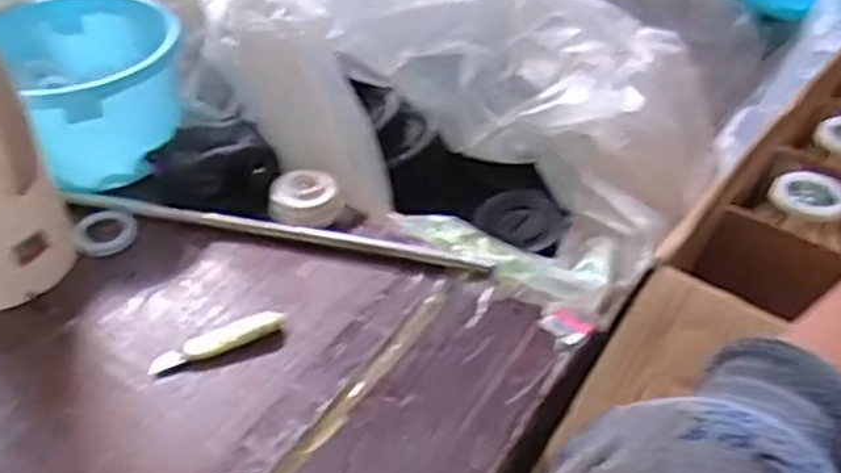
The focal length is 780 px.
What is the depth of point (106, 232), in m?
0.753
